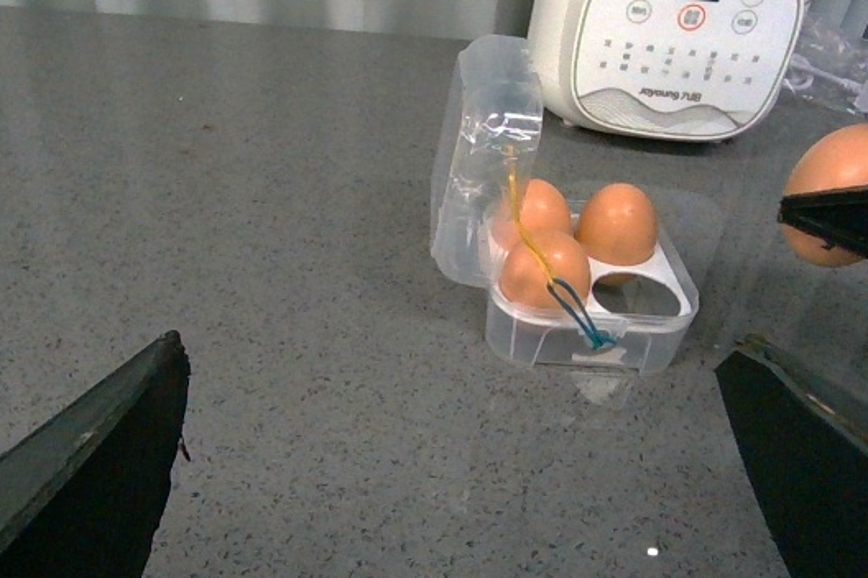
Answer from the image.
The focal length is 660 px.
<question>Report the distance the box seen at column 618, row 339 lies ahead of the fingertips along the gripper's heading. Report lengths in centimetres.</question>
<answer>15.6 cm</answer>
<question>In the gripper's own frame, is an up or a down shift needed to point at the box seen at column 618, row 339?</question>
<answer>down</answer>
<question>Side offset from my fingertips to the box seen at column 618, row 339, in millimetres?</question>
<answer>95 mm right</answer>
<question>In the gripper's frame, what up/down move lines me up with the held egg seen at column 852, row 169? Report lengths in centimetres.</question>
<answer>3.4 cm down</answer>
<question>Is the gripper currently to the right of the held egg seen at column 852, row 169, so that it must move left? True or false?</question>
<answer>false</answer>
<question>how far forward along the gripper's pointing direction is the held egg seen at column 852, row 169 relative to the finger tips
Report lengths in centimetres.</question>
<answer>13.8 cm</answer>
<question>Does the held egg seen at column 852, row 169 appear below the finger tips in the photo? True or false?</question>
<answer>false</answer>
